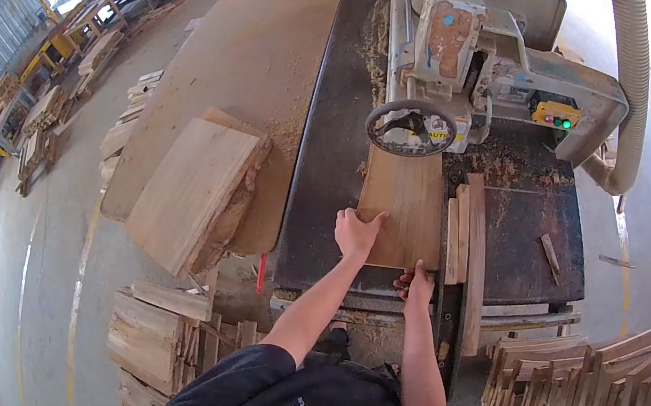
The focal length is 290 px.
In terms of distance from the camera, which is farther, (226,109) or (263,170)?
(226,109)

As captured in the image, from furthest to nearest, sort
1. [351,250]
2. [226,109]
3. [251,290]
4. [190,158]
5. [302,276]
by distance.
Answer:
[251,290]
[226,109]
[190,158]
[302,276]
[351,250]

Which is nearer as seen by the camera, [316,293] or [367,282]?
[316,293]

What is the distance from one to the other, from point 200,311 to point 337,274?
917 millimetres

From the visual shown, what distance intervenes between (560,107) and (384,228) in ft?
2.00

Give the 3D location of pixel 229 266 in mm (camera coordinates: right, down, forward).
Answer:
(-552, 375, 1586)

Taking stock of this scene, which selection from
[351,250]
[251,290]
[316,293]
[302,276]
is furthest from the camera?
[251,290]

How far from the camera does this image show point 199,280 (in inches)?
59.21

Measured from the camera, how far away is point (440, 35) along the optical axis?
19.64 inches

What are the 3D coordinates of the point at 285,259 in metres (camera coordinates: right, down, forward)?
(-0.103, 0.148, 0.743)

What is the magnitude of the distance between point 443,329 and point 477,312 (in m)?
0.09

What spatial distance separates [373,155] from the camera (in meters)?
0.77

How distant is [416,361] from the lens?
47.0 cm

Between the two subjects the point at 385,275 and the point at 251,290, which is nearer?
the point at 385,275

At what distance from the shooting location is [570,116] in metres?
0.58

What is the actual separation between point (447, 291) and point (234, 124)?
31.85 inches

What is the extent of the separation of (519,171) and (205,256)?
3.103 feet

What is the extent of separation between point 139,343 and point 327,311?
4.040ft

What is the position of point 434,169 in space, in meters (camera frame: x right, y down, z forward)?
(0.292, -0.088, 0.734)

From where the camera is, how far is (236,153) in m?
0.83

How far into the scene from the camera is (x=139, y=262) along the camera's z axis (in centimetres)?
166.2

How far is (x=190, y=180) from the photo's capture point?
810mm

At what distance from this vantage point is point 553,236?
63.9 cm
